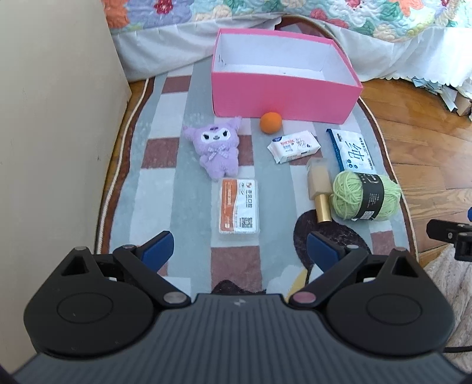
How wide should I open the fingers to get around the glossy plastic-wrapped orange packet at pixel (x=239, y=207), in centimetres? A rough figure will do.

Somewhere near 5 centimetres.

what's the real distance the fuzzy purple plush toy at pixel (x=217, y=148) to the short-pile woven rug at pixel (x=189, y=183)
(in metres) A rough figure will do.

roughly 0.08 metres

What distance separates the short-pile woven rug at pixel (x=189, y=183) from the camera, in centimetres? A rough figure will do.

37 centimetres from the camera.

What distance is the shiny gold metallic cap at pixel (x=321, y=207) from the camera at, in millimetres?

Looks like 329 millimetres.

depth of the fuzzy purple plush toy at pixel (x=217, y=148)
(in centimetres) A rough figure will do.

It's about 36 centimetres away.

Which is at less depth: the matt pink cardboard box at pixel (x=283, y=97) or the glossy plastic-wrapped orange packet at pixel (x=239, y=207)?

I'd say the glossy plastic-wrapped orange packet.

